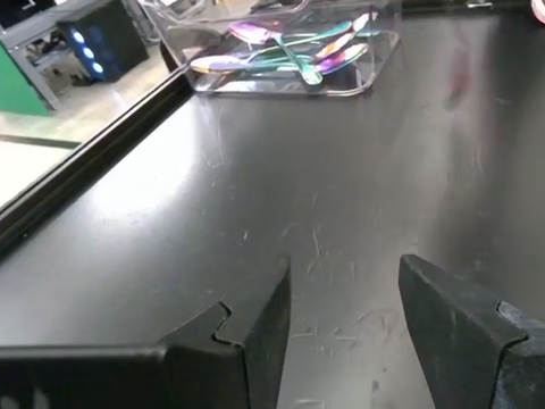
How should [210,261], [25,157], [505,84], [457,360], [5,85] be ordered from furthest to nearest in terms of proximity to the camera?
[5,85]
[25,157]
[505,84]
[210,261]
[457,360]

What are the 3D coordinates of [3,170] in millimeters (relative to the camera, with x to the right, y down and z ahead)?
(-1574, -197, 2344)

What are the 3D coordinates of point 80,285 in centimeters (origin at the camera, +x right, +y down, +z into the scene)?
(-13.3, 5.7, 27.1)

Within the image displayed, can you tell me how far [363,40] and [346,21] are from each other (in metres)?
0.070

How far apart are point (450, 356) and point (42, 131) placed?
119.12 inches

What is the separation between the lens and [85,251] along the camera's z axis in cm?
29.7

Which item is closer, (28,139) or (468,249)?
(468,249)

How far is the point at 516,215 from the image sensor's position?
201mm

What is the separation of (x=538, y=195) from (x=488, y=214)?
0.109 ft

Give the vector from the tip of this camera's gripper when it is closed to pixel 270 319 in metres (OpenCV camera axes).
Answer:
(-0.022, 0.003, -0.033)

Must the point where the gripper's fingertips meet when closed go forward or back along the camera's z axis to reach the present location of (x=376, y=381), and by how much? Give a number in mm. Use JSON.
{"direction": "forward", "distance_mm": 56}

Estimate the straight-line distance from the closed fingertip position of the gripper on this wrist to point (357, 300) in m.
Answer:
0.097

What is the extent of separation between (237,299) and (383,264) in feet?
0.488

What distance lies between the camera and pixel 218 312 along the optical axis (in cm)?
7.1

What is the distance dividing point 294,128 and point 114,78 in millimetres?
3016

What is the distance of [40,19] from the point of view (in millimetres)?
2626

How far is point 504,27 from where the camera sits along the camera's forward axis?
358mm

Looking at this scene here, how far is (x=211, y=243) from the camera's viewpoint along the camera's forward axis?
0.860 feet

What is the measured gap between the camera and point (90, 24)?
8.816ft

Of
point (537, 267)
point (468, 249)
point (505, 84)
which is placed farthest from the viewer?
point (505, 84)

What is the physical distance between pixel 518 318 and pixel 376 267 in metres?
0.146

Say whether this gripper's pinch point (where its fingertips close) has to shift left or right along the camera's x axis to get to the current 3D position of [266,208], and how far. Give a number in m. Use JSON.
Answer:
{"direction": "left", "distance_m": 0.026}

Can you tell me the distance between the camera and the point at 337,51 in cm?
39.0

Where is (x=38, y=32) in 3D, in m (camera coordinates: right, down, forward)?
(-1.549, -1.146, 2.628)

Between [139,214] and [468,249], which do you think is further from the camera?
[139,214]

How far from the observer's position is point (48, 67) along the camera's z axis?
2.864m
